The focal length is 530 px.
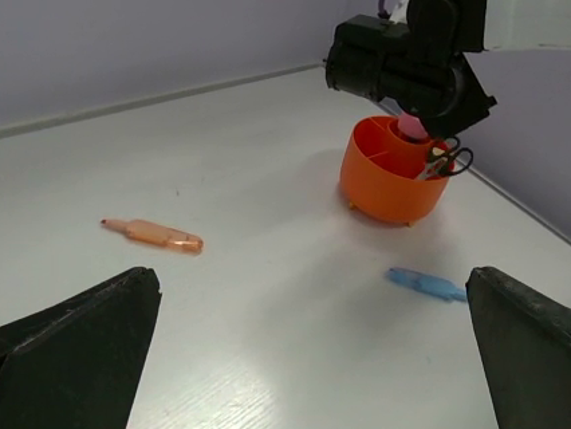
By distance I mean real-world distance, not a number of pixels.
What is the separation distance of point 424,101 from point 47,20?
1.626 feet

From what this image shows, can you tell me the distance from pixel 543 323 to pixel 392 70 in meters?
0.412

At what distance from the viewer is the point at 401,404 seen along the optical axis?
51.4 cm

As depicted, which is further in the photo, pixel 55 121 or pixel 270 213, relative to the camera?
pixel 55 121

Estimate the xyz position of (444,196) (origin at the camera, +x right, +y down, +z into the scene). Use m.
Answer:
(0.245, -0.028, 0.791)

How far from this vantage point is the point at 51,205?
62.2 centimetres

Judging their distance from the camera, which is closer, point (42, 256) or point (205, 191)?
point (42, 256)

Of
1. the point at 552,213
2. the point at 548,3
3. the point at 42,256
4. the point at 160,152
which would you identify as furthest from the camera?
the point at 552,213

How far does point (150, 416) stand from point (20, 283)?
195 millimetres

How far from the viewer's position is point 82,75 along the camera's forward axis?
761 millimetres

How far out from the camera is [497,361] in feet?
0.402

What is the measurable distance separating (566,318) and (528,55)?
0.804 meters

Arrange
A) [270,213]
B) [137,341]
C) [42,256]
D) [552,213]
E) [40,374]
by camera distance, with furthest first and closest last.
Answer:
[552,213] > [270,213] > [42,256] > [137,341] > [40,374]

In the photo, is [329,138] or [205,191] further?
[329,138]

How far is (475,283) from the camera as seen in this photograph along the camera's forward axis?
14.4 centimetres

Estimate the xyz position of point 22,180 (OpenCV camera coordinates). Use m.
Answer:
(-0.309, -0.040, 0.645)

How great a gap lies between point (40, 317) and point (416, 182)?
584 mm

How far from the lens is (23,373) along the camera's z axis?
0.090 m

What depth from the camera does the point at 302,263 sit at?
2.069 feet

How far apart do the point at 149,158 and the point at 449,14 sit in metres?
0.446

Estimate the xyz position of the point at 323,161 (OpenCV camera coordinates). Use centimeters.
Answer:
(5.9, -8.0, 79.8)

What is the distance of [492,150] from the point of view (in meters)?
0.880

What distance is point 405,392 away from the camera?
52.5cm
